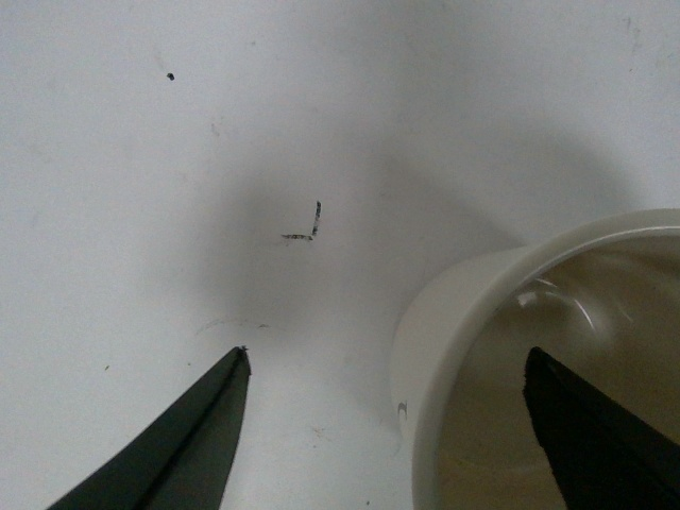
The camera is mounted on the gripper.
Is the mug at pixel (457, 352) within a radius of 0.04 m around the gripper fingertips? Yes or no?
yes
